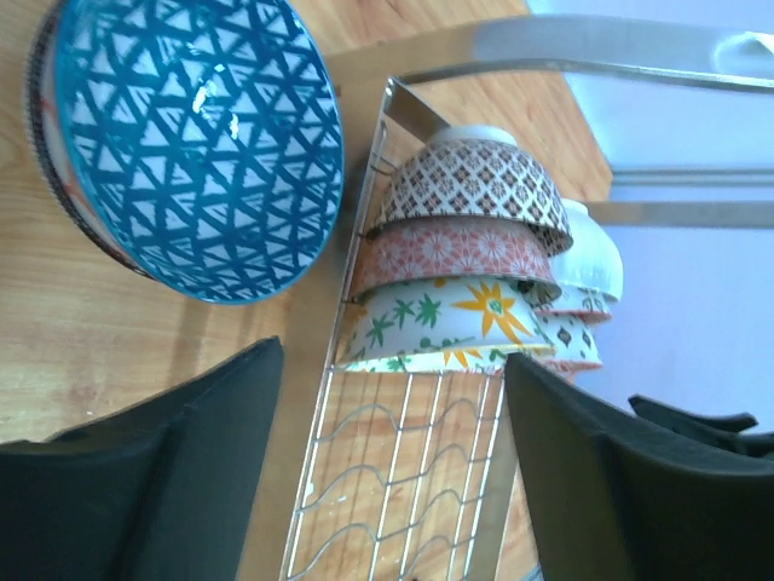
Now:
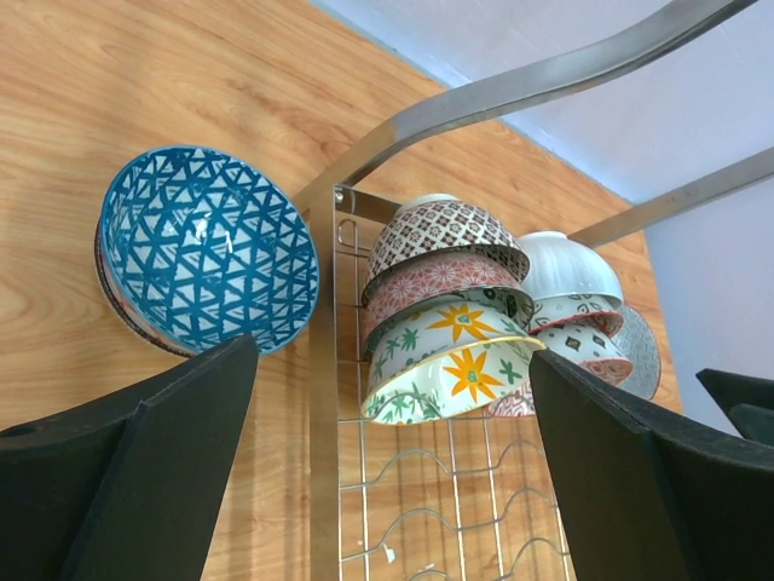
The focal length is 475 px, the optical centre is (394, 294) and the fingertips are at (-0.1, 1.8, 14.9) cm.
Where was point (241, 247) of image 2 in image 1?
[241, 119]
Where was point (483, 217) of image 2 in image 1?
[549, 186]
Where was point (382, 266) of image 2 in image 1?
[419, 209]
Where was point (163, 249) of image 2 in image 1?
[132, 93]
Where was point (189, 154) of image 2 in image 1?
out of view
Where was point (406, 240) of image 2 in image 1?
[460, 187]
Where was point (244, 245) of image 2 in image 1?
[246, 117]
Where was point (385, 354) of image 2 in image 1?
[391, 317]
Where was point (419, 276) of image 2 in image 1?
[461, 239]
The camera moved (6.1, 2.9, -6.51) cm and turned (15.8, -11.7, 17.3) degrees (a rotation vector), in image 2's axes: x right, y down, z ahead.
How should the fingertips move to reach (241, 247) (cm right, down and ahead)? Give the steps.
Same point in image 1: (241, 119)
Lens distortion: small
Corrected for the turn = (241, 119) rotated by (-15.8, 11.7, -17.3) degrees = (325, 294)
Shift in x = 325 - 241 = 84 px
Pixels from centre = 325 - 394 = -69 px
Depth = (focal length × move right - pixels from centre × move ahead) / shift = (475 × 6.1 - (-69) × (-6.51)) / 84 = (2897.5 - 449.19) / 84 = 2448.31 / 84 = 29.1 cm
Right of the camera = (x - centre x) × depth / focal length = (241 - 394) × 29.1 / 475 = -9.4 cm
Down from the camera = (y - centre y) × depth / focal length = (247 - 294) × 29.1 / 475 = -2.9 cm
Offset = (right, down, depth) - fingertips = (-9.4, -2.9, 29.1) - (-0.1, 1.8, 14.9) = (-9.3, -4.7, 14.2) cm
If I closed now, would that point be between the fingertips? no
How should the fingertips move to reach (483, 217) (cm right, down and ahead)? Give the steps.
Same point in image 1: (549, 186)
Lens distortion: small
Corrected for the turn = (549, 186) rotated by (-15.8, 11.7, -17.3) degrees = (633, 256)
Shift in x = 633 - 483 = 150 px
Pixels from centre = 633 - 394 = 239 px
Depth = (focal length × move right - pixels from centre × move ahead) / shift = (475 × 6.1 - 239 × (-6.51)) / 150 = (2897.5 - (-1555.89)) / 150 = 4453.39 / 150 = 29.7 cm
Right of the camera = (x - centre x) × depth / focal length = (483 - 394) × 29.7 / 475 = 5.6 cm
Down from the camera = (y - centre y) × depth / focal length = (217 - 294) × 29.7 / 475 = -4.8 cm
Offset = (right, down, depth) - fingertips = (5.6, -4.8, 29.7) - (-0.1, 1.8, 14.9) = (5.7, -6.6, 14.8) cm
If I closed now, would that point be between the fingertips? no
